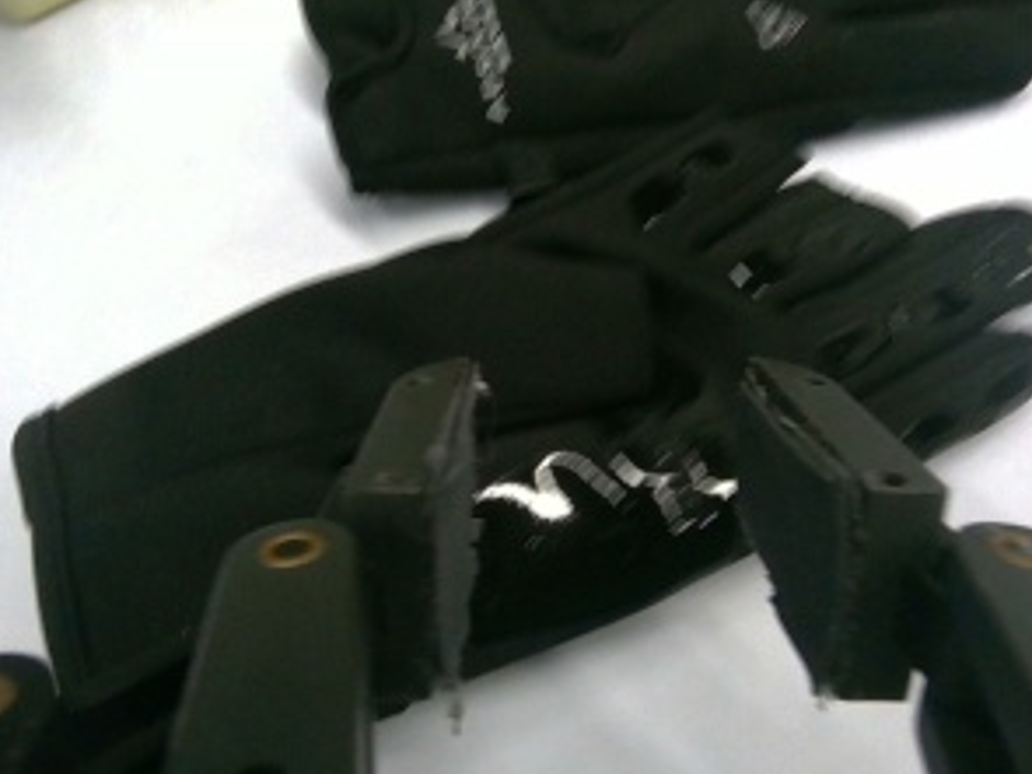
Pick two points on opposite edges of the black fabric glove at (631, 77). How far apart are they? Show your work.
Physical span ≈ 19.0 cm
Endpoints: (334, 77), (1030, 77)
Apparent span = 1030 - 334 = 696 px
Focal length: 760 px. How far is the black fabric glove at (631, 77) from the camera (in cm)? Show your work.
Depth = focal length * physical span / apparent span = 760 * 19.0 / 696 = 20.7 cm
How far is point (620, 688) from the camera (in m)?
0.138
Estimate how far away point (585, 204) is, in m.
0.179
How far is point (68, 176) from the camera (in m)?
0.212
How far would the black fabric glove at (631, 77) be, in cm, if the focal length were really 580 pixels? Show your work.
Depth = focal length * physical span / apparent span = 580 * 19.0 / 696 = 15.8 cm
